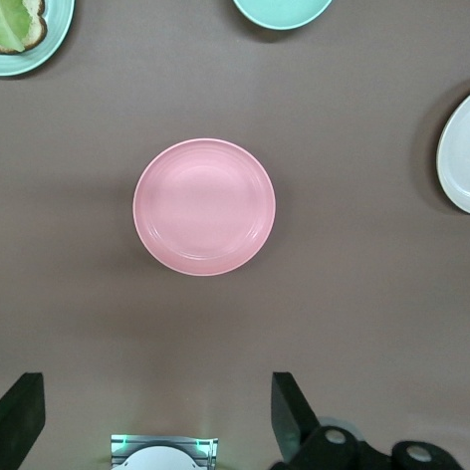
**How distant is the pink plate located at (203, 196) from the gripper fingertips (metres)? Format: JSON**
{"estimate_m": 0.408}

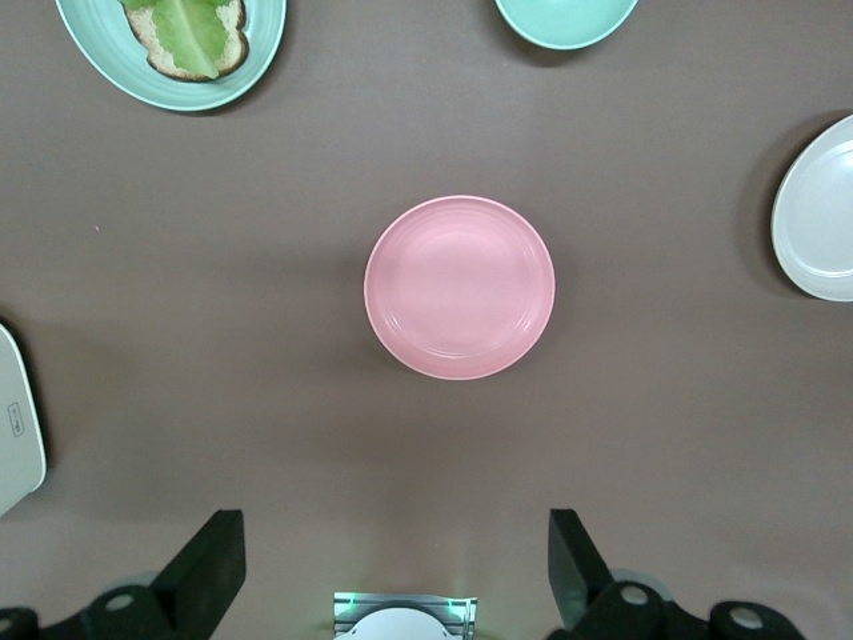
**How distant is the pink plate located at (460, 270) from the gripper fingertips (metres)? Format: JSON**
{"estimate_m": 0.407}

